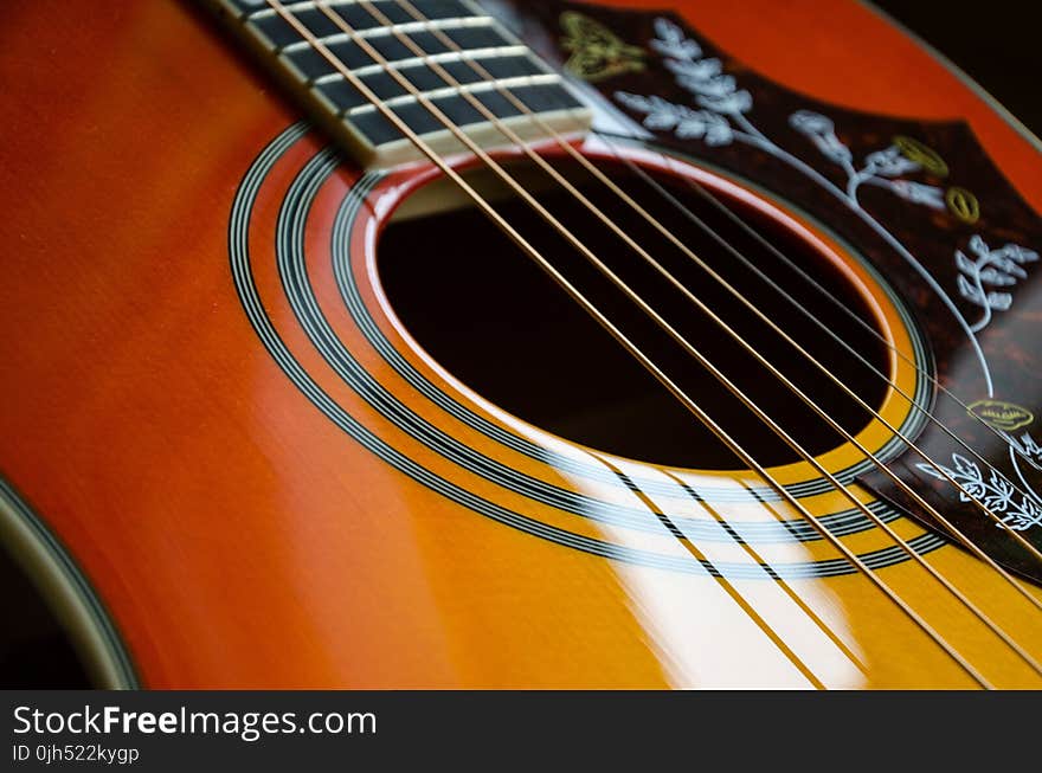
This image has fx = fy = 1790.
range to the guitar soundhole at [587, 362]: 37 cm
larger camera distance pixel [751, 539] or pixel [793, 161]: pixel [793, 161]
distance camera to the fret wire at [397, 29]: 36 cm
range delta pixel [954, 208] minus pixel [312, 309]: 6 cm
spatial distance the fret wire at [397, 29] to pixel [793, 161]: 8 cm
